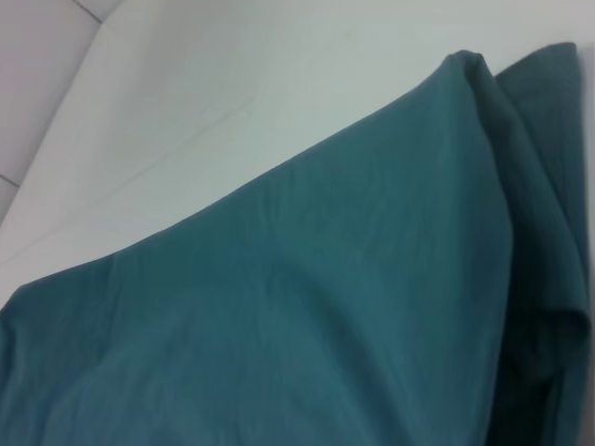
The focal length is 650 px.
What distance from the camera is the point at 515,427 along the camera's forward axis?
0.233 meters

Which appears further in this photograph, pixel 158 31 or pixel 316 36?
pixel 158 31

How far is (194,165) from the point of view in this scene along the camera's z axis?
0.602m

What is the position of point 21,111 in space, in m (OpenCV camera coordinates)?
(-0.475, -0.192, 1.130)

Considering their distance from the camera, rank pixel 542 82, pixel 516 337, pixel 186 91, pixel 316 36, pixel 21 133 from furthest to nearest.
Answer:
pixel 21 133
pixel 186 91
pixel 316 36
pixel 542 82
pixel 516 337

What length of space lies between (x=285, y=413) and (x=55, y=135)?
917 mm

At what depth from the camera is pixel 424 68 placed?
414 millimetres

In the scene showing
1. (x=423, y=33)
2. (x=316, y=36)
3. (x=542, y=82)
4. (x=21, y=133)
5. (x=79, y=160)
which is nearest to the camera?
(x=542, y=82)

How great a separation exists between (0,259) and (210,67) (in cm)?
43.5

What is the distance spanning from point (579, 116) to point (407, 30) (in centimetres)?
19.2

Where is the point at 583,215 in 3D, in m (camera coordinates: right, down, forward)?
(0.116, -0.003, 0.263)

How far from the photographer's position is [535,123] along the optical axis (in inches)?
11.90

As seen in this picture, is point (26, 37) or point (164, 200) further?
point (26, 37)

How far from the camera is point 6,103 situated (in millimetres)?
1114

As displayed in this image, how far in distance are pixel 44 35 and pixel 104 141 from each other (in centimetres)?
45.8

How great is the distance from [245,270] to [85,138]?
2.113ft

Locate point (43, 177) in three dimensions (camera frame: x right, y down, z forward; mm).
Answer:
(-387, -70, 996)

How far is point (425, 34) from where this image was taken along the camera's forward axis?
0.436 m

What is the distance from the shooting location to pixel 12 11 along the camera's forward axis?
3.787 ft

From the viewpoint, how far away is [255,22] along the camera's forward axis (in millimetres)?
696

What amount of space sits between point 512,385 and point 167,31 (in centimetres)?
81.0

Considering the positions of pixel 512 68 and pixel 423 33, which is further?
pixel 423 33

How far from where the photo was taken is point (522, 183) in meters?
0.280
